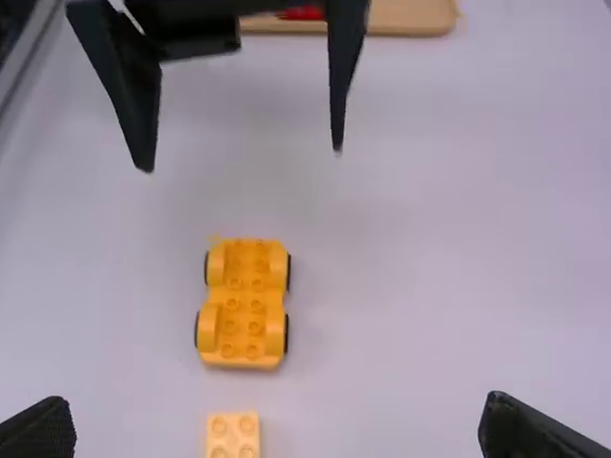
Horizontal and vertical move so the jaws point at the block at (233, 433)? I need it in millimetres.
left: 24, down: 127

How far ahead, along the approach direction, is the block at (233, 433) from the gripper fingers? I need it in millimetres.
110

